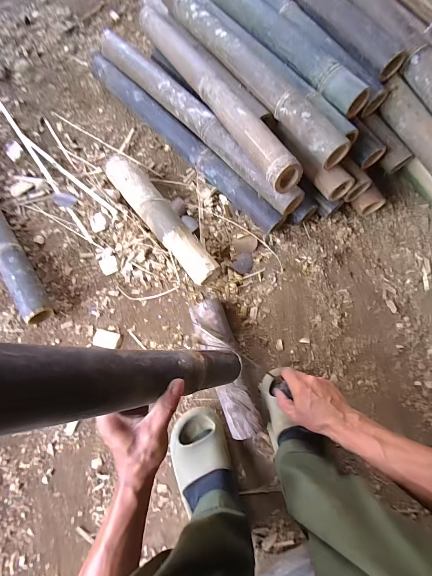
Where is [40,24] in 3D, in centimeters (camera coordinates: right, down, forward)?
(-52.2, -78.6, 82.8)

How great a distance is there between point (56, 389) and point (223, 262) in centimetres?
49.0

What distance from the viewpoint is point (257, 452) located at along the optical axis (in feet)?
1.824

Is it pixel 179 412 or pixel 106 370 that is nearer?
pixel 106 370

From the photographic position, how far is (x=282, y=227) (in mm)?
659

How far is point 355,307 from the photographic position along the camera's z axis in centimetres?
61.9

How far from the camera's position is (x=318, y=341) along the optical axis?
60.7cm

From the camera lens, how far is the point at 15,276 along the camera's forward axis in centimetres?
58.5

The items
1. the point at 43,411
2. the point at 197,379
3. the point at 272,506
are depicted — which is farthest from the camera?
the point at 272,506

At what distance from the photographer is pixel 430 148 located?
22.08 inches

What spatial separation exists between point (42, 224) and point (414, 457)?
82.6 cm

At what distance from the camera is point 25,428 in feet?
0.612

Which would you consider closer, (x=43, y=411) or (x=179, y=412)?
(x=43, y=411)

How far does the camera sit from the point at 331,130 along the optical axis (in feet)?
1.638

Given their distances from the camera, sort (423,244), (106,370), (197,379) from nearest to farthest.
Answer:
1. (106,370)
2. (197,379)
3. (423,244)

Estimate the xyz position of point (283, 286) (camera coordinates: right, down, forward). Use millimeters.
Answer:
(156, -3, 638)

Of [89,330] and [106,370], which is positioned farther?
[89,330]

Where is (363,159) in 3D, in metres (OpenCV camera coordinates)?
(0.307, -0.268, 0.578)

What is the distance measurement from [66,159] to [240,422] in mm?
761

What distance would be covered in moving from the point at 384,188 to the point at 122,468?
773mm

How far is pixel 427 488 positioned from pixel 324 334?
0.322 meters

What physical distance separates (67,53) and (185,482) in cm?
113.9

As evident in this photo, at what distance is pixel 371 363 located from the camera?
0.592 metres
